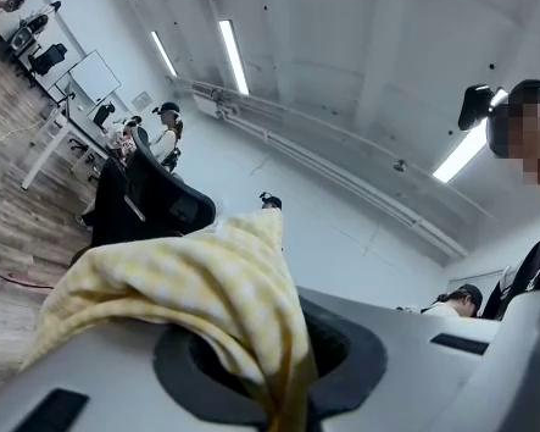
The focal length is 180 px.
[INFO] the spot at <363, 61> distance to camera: 74.8in
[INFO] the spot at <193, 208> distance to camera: 16.7in
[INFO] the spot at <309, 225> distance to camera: 118.2in
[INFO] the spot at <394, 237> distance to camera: 108.1in
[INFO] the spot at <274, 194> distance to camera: 129.0in
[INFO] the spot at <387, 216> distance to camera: 113.9in
